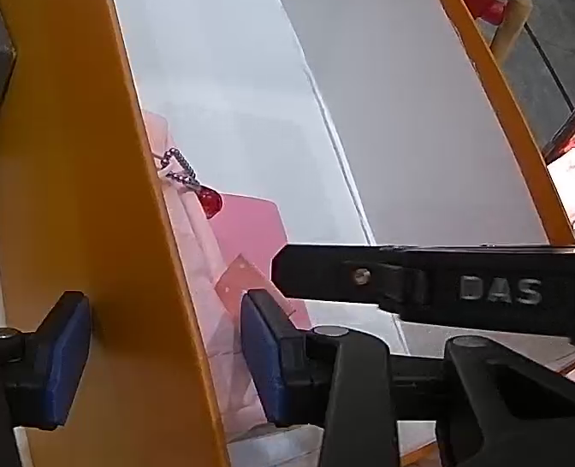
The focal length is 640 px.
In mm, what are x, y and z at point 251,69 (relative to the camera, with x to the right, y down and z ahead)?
(-20, -95, 365)

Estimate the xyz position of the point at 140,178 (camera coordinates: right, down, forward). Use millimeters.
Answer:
(-33, -12, 142)

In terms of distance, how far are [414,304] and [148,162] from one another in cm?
7.1

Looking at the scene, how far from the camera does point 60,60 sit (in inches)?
6.90

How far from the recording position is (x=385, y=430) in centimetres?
7.8

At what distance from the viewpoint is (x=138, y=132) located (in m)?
0.14

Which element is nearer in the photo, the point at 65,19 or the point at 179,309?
the point at 179,309

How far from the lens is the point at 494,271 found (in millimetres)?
134

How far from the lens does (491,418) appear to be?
0.261 feet

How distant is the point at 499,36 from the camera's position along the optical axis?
50.2 cm

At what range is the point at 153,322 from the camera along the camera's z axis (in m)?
0.14

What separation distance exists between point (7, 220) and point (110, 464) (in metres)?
0.10

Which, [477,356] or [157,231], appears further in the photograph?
[157,231]

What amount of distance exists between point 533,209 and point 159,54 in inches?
8.09

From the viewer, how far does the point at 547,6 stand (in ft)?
8.14

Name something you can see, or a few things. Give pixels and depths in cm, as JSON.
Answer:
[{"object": "orange box", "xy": [42, 61], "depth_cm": 18.6}]

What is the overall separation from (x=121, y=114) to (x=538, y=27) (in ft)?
7.94
